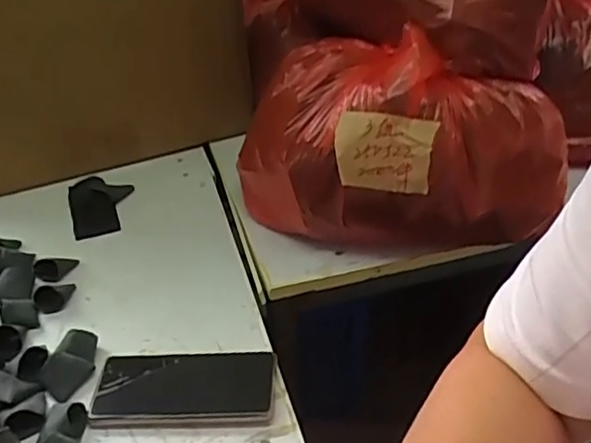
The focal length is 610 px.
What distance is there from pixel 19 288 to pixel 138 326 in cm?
15.2

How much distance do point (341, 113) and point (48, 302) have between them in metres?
0.367

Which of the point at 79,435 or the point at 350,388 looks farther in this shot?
the point at 350,388

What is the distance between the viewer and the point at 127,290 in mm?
685

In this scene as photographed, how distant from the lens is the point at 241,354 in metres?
0.580

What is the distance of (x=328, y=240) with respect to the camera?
0.689 meters

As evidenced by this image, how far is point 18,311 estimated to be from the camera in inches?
24.68

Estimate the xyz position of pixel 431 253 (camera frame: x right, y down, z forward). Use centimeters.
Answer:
(15.5, 3.6, 69.7)

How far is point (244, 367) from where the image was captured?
58.1 cm

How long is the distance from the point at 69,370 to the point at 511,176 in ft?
1.546

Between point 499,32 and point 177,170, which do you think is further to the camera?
point 177,170

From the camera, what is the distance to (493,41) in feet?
2.100

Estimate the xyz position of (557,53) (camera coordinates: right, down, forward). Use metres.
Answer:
(0.338, -0.217, 0.789)

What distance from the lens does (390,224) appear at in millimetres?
642

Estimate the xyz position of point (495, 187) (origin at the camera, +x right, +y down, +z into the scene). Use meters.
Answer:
(0.203, -0.035, 0.621)

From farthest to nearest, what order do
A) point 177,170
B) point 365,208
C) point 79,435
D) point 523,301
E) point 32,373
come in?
point 177,170 > point 365,208 > point 32,373 > point 79,435 > point 523,301

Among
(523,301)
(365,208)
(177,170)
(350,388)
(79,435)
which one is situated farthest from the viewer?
(350,388)

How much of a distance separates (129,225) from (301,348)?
331 mm

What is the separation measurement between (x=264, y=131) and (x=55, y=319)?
0.972ft

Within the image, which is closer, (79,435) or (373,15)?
(79,435)

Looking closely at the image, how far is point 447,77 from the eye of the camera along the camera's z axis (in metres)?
0.652

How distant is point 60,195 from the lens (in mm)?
857

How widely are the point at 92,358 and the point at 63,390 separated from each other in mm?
38
